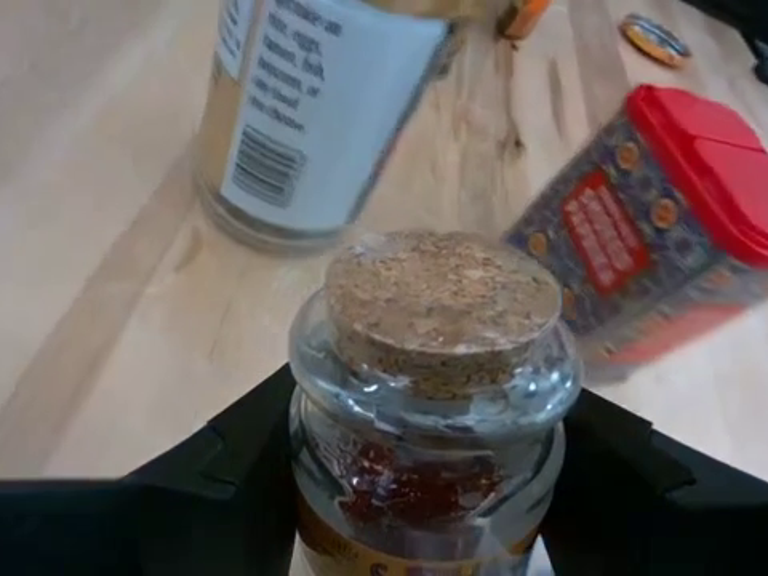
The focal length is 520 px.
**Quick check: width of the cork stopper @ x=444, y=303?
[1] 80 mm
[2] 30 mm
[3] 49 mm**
[2] 30 mm

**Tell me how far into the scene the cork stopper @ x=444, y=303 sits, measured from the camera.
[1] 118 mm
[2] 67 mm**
[2] 67 mm

